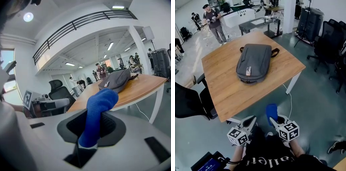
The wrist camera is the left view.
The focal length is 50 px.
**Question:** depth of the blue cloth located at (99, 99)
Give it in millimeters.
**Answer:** approx. 101 mm

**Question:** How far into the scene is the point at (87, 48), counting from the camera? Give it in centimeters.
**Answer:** approx. 279.5 cm

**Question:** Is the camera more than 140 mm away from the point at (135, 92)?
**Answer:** yes

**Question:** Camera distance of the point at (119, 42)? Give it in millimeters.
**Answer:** approx. 2564 mm

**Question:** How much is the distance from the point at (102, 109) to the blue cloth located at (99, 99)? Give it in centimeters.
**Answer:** approx. 2.0 cm

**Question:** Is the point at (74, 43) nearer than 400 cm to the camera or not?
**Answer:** yes

